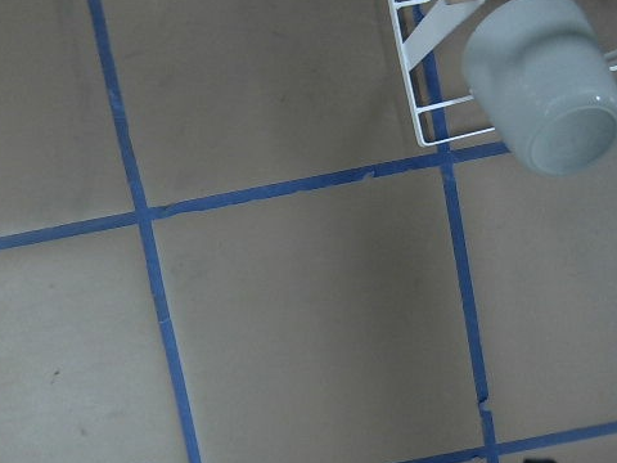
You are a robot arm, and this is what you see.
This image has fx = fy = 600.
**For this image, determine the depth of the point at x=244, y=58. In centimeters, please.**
45.5 cm

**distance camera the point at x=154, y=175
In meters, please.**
0.458 m

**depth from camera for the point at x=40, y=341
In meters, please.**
0.462 m

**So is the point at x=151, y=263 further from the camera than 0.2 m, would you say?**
yes

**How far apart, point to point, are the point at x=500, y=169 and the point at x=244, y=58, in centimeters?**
21.2 cm

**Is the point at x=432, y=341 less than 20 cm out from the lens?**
no

